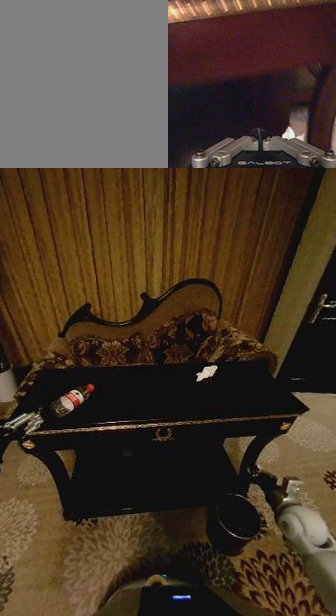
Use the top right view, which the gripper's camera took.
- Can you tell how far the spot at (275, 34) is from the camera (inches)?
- It's roughly 12.4 inches from the lens.
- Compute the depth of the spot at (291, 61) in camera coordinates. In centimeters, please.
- Approximately 34.2 centimeters.
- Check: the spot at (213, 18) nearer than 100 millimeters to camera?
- no
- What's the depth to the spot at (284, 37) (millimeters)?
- I'd say 319 millimeters.
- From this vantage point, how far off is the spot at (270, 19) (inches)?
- Close to 11.9 inches.
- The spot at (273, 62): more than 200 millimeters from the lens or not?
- yes
